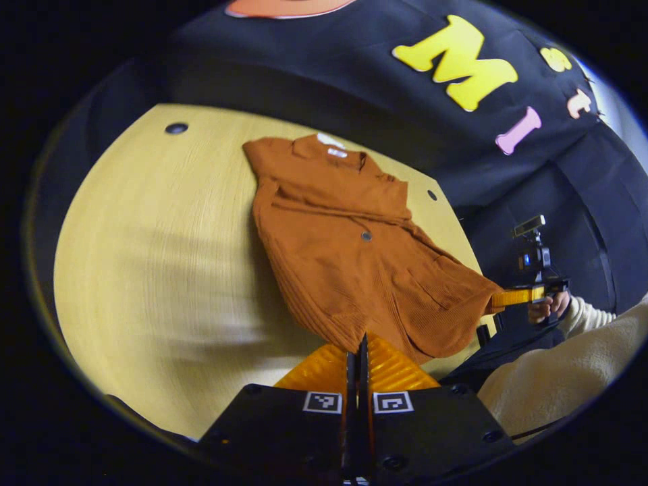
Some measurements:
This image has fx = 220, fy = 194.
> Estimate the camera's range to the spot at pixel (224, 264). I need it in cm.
25 centimetres
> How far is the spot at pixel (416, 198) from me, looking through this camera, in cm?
57 centimetres
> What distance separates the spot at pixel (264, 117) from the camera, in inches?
17 inches
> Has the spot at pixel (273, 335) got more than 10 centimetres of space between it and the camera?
yes
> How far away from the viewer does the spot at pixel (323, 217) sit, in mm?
348 millimetres
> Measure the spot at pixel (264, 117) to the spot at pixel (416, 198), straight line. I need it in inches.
19 inches
